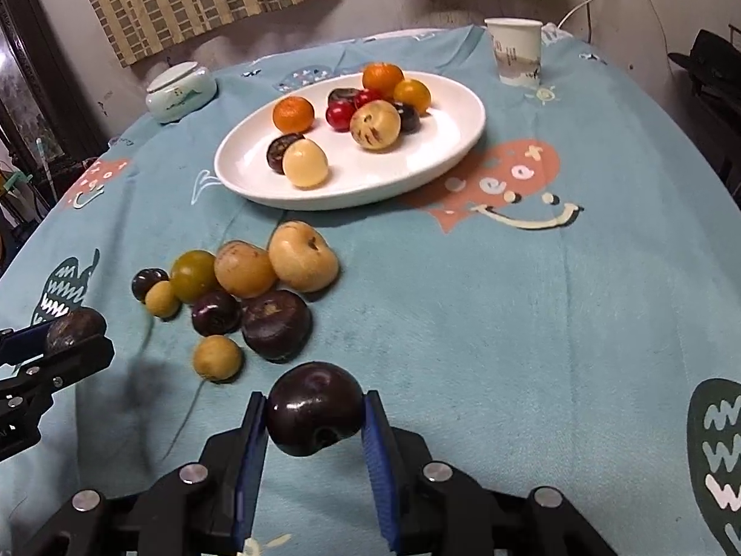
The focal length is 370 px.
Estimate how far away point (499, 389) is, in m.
0.161
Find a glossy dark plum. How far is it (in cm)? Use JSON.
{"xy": [314, 418], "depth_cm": 10.7}
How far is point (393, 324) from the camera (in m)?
0.202
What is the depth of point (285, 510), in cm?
15.6
